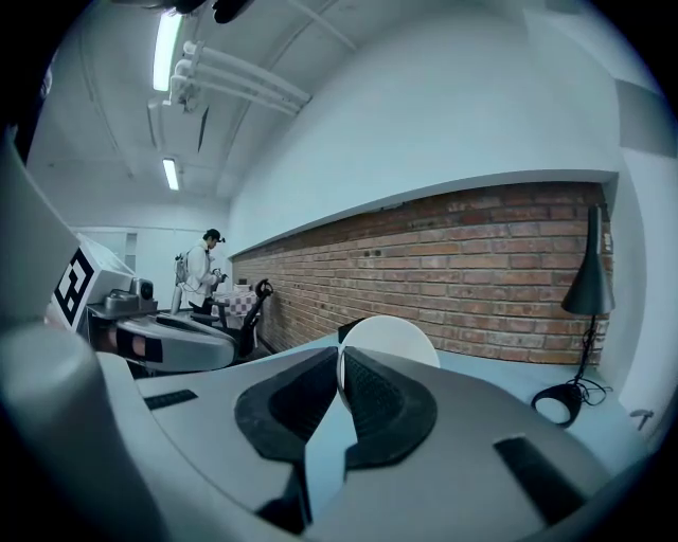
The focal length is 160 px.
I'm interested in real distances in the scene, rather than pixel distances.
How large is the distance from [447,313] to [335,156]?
3.424 ft

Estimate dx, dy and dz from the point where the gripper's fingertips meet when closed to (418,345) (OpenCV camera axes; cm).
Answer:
(7.0, 1.0, 1.3)

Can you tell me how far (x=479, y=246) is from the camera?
51.1 centimetres

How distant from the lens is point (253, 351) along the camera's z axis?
185.0 centimetres

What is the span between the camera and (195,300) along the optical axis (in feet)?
5.339

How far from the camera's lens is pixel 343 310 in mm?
1006

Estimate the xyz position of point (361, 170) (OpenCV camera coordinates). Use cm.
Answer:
(9.3, -50.0, 73.0)

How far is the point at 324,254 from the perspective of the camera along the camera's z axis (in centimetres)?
113.6

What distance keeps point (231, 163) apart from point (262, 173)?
137.6 centimetres

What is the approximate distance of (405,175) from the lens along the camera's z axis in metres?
0.579

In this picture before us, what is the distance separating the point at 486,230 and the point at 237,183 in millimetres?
4357

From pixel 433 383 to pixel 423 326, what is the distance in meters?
0.725

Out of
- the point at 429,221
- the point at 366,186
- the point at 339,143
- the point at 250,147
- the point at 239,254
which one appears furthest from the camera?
the point at 239,254

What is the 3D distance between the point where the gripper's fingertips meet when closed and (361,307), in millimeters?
827

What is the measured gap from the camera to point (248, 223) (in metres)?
2.137

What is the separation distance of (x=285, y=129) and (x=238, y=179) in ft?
7.425

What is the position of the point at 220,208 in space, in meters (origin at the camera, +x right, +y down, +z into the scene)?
(-3.389, -1.717, 3.641)

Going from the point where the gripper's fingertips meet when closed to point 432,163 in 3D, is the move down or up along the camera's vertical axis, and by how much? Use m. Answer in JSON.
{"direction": "up", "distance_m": 0.459}

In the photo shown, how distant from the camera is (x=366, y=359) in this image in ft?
0.280

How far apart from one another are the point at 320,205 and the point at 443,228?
70.3 cm

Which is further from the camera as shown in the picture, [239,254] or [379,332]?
[239,254]

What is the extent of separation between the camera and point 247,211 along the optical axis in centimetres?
221.5

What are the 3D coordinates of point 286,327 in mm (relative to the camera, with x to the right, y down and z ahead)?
(-589, 600, 1557)

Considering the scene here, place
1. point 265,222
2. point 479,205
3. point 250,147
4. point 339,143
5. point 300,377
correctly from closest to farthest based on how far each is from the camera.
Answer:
1. point 300,377
2. point 479,205
3. point 339,143
4. point 265,222
5. point 250,147

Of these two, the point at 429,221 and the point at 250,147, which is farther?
the point at 250,147

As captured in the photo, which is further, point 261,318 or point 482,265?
point 261,318

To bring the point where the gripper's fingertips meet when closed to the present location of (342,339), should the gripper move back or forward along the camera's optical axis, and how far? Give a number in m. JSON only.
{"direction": "forward", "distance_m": 0.608}
